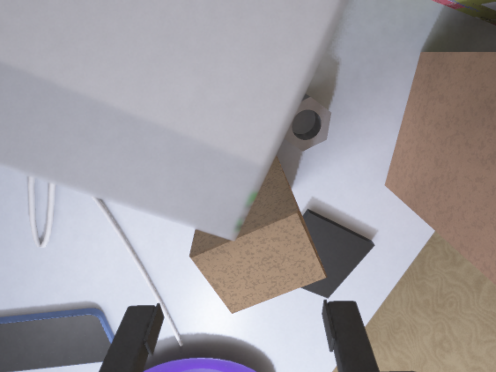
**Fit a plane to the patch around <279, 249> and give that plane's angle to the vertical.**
90°

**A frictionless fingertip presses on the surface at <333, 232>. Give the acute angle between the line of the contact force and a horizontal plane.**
90°

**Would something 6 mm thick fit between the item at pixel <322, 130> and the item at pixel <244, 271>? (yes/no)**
yes

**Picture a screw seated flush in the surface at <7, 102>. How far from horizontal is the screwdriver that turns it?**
90°

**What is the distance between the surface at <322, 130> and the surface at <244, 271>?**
117 mm

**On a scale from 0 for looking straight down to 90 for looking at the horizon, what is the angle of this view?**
24°

